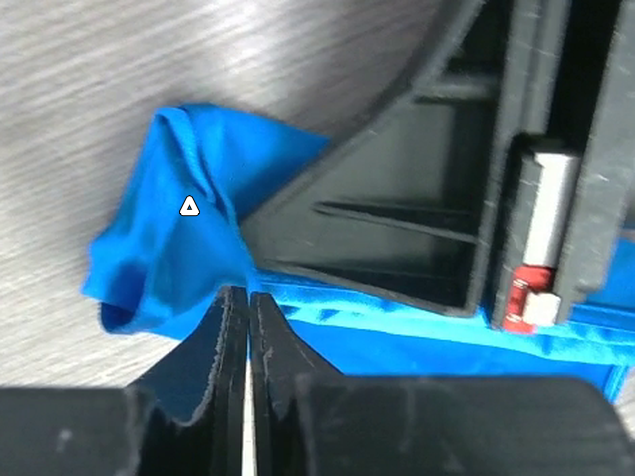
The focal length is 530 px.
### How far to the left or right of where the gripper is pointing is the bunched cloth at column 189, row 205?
Left by 1.8 cm.

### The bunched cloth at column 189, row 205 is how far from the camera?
About 16.6 cm.

